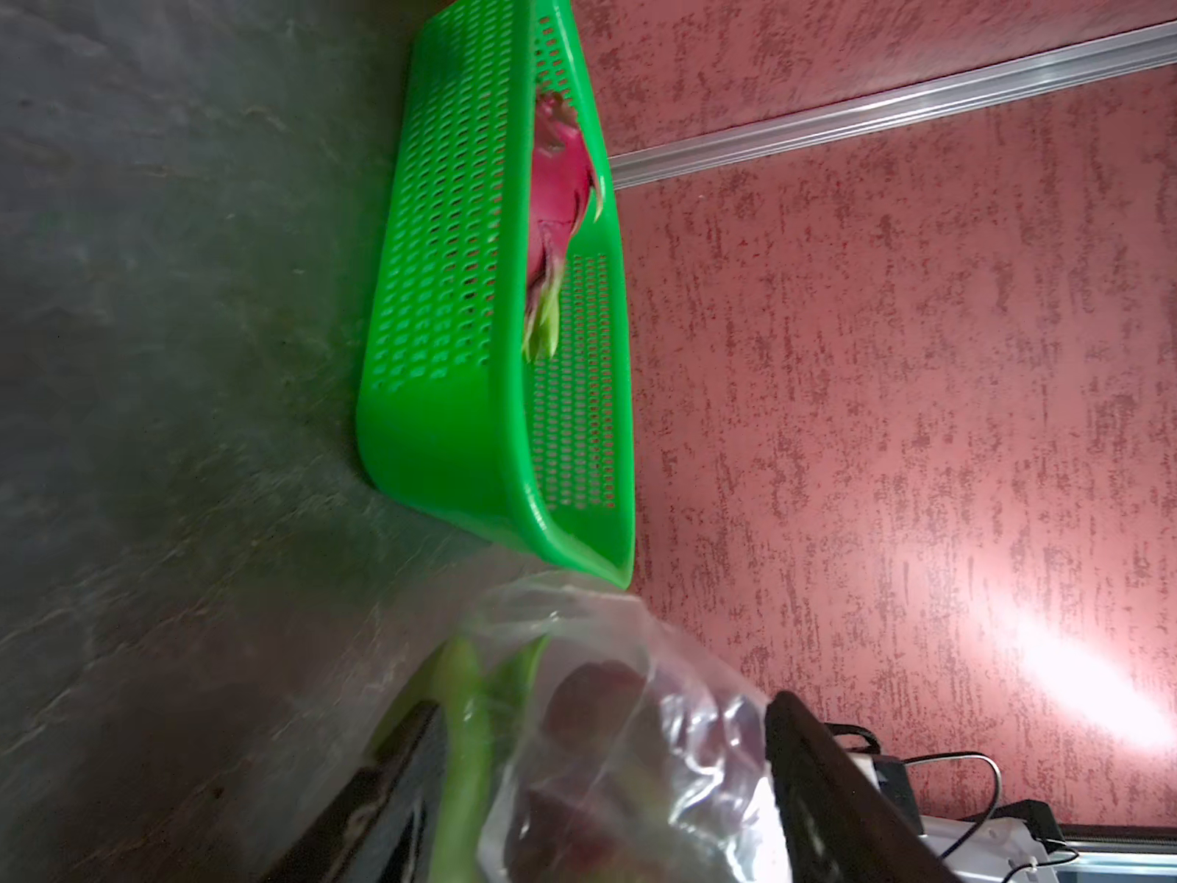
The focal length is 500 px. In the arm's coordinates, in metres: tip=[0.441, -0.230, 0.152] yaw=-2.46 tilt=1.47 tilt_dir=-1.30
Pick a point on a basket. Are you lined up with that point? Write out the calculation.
Basket: at (491, 439)
Going straight down, the gripper lands at: (56, 750)
Gap right in the image ≈ 0.026 m
Gap up in the image ≈ 0.094 m
Image right, in the arm's axes = (cos(yaw), sin(yaw)) = (cos(-2.46), sin(-2.46)) = (-0.777, -0.630)
Image up, in the arm's axes = (-sin(yaw), cos(yaw)) = (0.630, -0.777)
Move = gap right × image right + gap up × image up = 0.026 × (-0.777, -0.630) + 0.094 × (0.630, -0.777) = (0.039, -0.089) m
New position = tip + move = (0.441, -0.230) + (0.039, -0.089) = (0.480, -0.319) m
Distance to move = √(0.039² + (-0.089)²) = 0.097 m
Lined up (within 0.02 m)? 0.097 ≥ 0.02, so no
